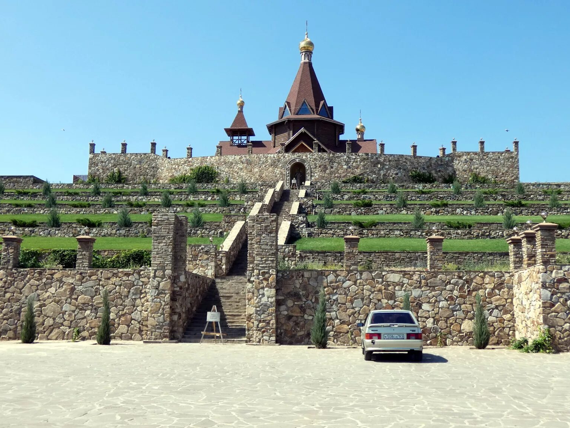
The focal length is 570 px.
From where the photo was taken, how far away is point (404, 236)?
30.4 metres

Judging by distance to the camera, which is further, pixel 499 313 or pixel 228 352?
pixel 499 313

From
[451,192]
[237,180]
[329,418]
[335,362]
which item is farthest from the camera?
[237,180]

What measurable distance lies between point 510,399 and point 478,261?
16.4m

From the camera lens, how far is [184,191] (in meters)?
47.1

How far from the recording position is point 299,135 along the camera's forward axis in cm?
5884

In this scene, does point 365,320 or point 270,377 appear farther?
point 365,320

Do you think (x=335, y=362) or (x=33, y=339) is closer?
(x=335, y=362)

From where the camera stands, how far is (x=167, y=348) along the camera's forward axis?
15.4 meters

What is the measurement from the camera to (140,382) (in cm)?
956

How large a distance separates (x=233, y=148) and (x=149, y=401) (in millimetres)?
56423

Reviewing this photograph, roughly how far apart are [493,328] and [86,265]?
13669 millimetres

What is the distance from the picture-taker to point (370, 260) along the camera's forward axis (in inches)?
955

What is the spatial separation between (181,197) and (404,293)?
1141 inches

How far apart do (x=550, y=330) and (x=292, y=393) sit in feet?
30.8

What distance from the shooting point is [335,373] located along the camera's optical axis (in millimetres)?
11270

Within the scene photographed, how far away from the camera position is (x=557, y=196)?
4121cm

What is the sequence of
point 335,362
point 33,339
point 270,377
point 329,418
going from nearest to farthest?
point 329,418
point 270,377
point 335,362
point 33,339

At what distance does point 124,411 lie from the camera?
23.8 feet

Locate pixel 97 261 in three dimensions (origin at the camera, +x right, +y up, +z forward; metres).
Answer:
(-7.73, -1.96, 22.99)

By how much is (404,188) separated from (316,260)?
24.5 metres

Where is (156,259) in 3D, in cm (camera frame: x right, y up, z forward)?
(-404, -143, 1763)

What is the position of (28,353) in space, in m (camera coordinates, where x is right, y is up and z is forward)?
(-6.44, -3.50, 13.94)
